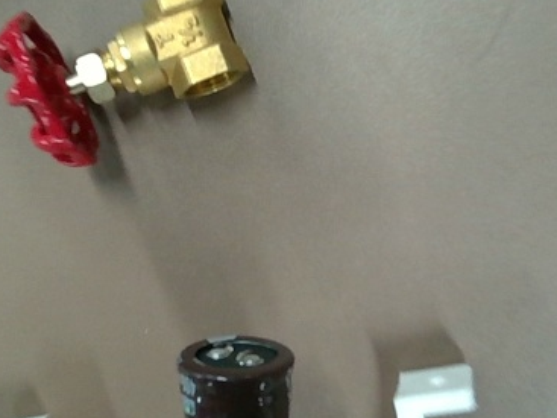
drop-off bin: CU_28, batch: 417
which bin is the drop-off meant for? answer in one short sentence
the drop-off bin is CU_28.
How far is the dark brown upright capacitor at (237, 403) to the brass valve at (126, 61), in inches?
4.8
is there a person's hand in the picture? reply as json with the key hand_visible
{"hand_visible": false}
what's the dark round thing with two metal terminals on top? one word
capacitor
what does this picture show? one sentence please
a brass valve with a red handwheel, a dark upright capacitor and a small pale block are on a plain greyish-brown surface.
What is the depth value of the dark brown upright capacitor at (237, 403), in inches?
5.2
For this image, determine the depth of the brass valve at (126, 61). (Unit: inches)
7.8
